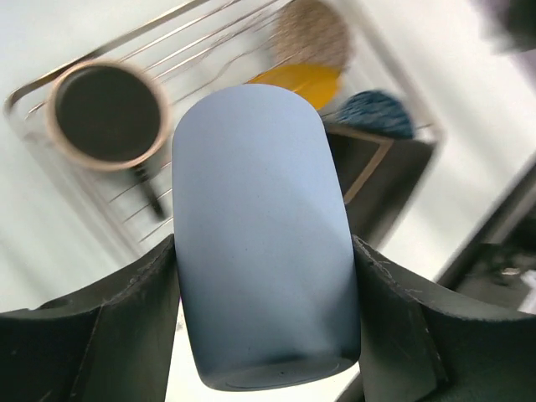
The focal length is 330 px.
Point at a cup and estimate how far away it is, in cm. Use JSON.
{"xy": [264, 243], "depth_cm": 10.2}
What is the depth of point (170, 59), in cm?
44.2
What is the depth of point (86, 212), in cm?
39.5
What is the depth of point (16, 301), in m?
0.37
